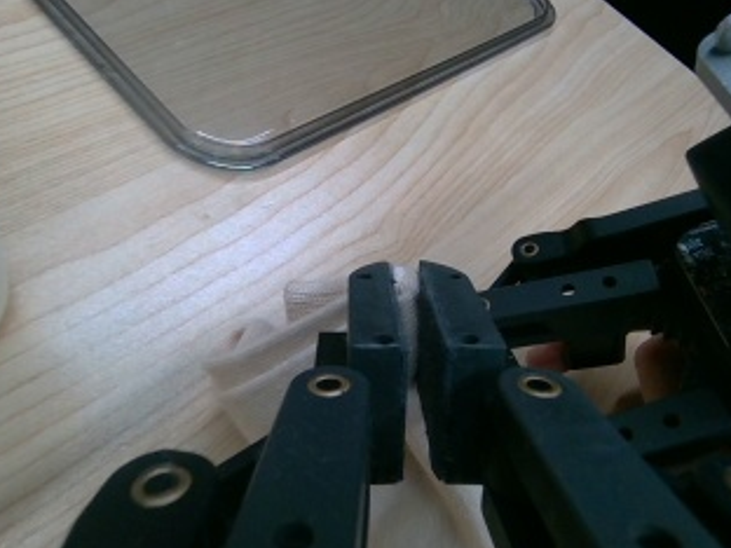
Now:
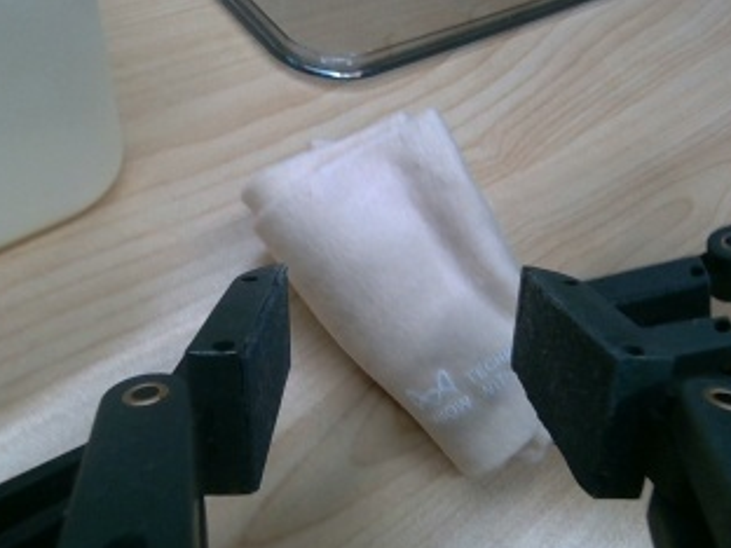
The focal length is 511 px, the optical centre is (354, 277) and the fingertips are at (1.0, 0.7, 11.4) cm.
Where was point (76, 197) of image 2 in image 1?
out of view
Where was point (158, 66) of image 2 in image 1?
[39, 163]
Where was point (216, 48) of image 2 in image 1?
[104, 136]
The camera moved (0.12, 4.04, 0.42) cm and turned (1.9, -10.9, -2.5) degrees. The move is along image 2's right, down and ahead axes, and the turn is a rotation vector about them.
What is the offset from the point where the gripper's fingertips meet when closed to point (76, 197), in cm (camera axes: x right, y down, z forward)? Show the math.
Match in image 1: out of view, so can't triangulate
Depth by eye ≈ 13.7 cm
Right of the camera = (x − centre x) × depth ÷ focal length = (76 − 354) × 13.7 ÷ 511 = -7.5 cm
Down from the camera = (y − centre y) × depth ÷ focal length = (197 − 277) × 13.7 ÷ 511 = -2.1 cm
Offset = (right, down, depth) − fingertips = (-7.5, -2.1, 13.7) − (1.0, 0.7, 11.4) = (-8.5, -2.8, 2.3) cm
Between the fingers? no
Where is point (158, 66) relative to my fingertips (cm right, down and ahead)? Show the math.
Match in image 1: (39, 163)
Lens distortion: small
With the camera's turn undone = (39, 163) rotated by (-1.9, 10.9, 2.5) degrees = (166, 180)
Disparity in y = 180 − 66 = 114 px
Pixels from centre = 180 − 277 = -97 px
Depth = (focal length × move down − pixels from centre × move ahead) ÷ disparity = (511 × 4.04 − (-97) × 0.42) ÷ 114 = (2064.44 − (-40.74)) ÷ 114 = 2105.18 ÷ 114 = 18.5 cm
Right of the camera = (x − centre x) × depth ÷ focal length = (158 − 354) × 18.5 ÷ 511 = -7.1 cm
Down from the camera = (y − centre y) × depth ÷ focal length = (66 − 277) × 18.5 ÷ 511 = -7.6 cm
Offset = (right, down, depth) − fingertips = (-7.1, -7.6, 18.5) − (1.0, 0.7, 11.4) = (-8.1, -8.3, 7.1) cm
Between the fingers? no
